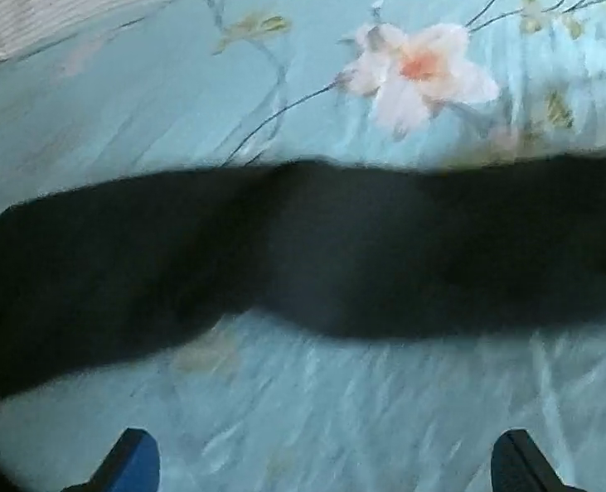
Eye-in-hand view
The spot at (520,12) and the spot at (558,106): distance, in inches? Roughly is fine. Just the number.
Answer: 4
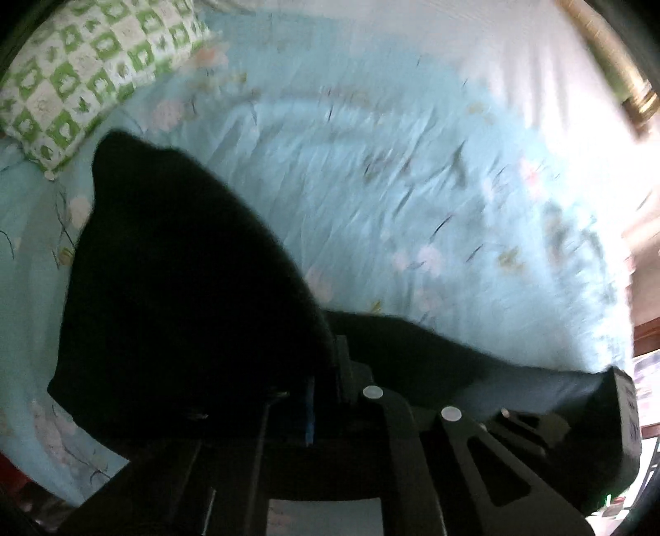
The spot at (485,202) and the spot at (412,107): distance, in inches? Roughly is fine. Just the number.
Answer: 7
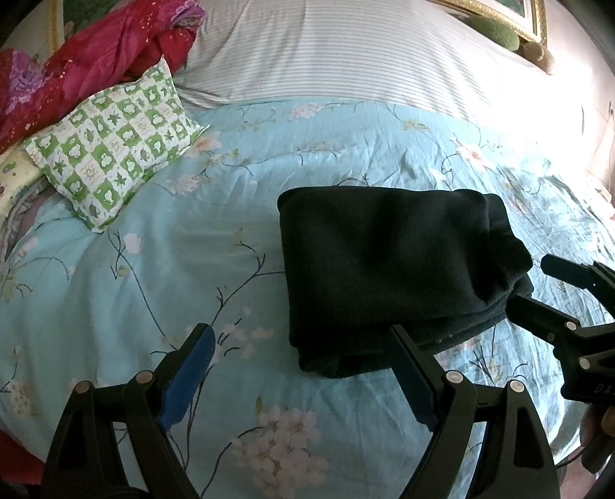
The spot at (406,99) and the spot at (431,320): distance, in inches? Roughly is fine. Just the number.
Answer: 22
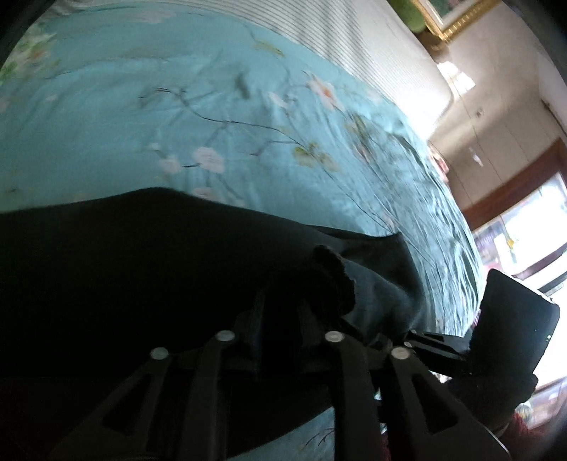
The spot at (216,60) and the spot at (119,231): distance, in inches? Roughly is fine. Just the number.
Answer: 12
